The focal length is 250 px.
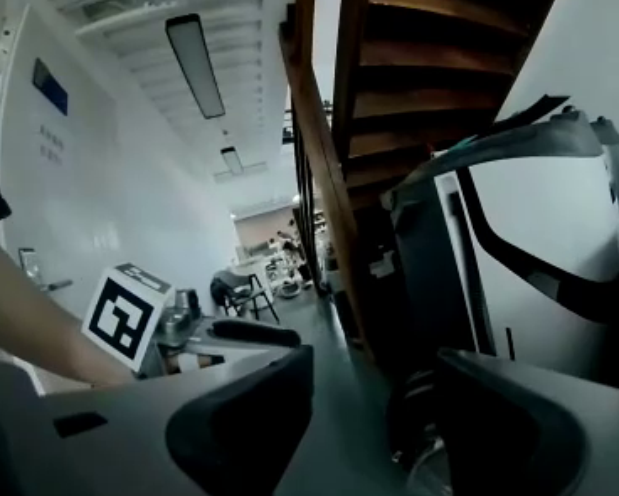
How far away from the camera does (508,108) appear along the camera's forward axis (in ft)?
4.103

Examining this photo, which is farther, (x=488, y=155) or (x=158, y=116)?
(x=158, y=116)

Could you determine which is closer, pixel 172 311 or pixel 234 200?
pixel 172 311

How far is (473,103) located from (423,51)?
60.3cm

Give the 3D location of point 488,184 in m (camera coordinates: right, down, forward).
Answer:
(0.400, -0.142, 0.467)

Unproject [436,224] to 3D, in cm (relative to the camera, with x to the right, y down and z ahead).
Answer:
(35.2, -6.3, 64.4)

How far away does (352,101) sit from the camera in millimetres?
1105

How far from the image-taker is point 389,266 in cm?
182.4

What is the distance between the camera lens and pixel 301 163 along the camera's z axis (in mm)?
2189

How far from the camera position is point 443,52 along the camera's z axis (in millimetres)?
991

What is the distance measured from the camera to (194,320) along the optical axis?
255 millimetres

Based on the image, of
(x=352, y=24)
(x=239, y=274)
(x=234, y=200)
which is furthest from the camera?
(x=234, y=200)

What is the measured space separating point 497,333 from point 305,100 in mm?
1504

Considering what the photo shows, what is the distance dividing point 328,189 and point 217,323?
4.177 feet

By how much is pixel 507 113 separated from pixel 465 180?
4.795 feet

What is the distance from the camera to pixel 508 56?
1.056 metres

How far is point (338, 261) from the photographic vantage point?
5.173ft

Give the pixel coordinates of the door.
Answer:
(78, 163)
